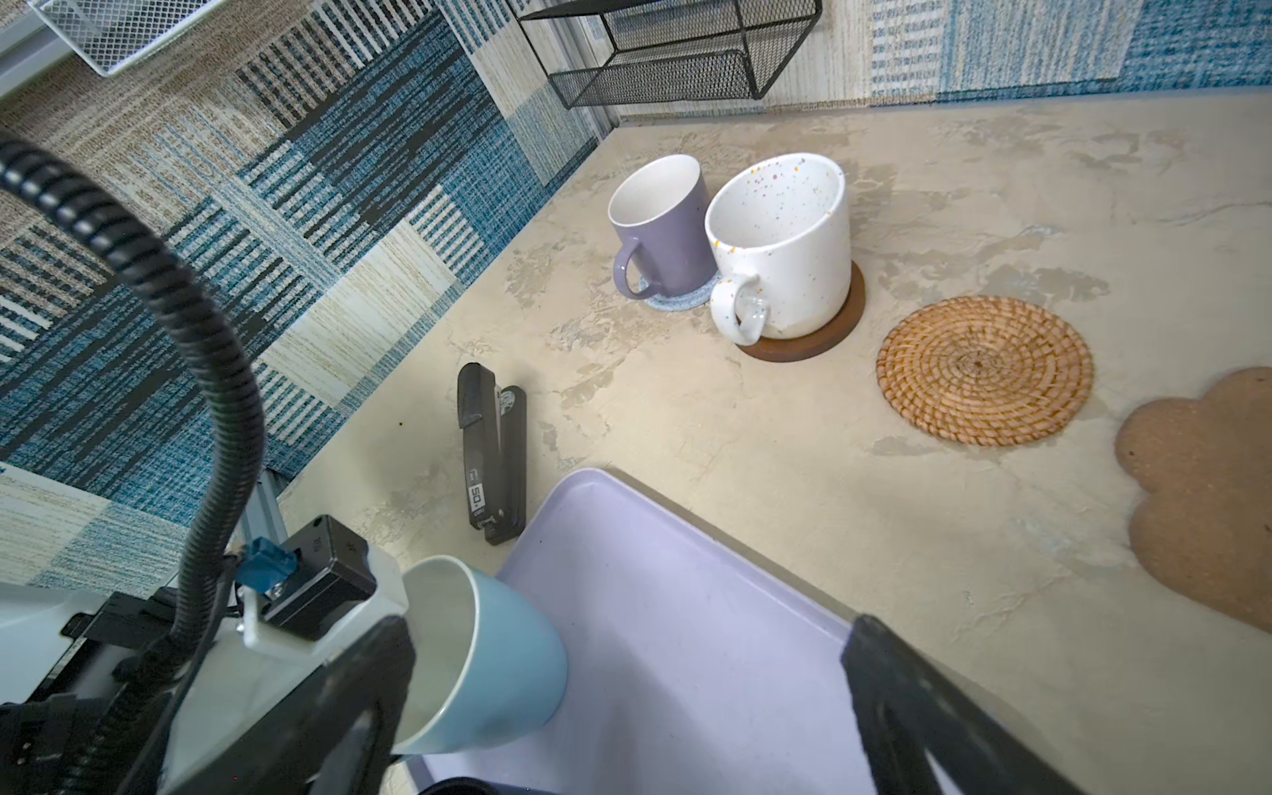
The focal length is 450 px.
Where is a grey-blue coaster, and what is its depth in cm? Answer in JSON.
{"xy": [682, 302], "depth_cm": 42.8}
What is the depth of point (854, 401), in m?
0.308
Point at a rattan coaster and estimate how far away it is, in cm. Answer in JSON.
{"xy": [982, 368], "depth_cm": 27.8}
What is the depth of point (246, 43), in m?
0.480
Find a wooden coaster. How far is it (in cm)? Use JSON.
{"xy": [797, 349], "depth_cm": 33.8}
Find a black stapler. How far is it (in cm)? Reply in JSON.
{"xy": [492, 409], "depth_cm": 40.7}
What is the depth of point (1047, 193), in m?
0.330
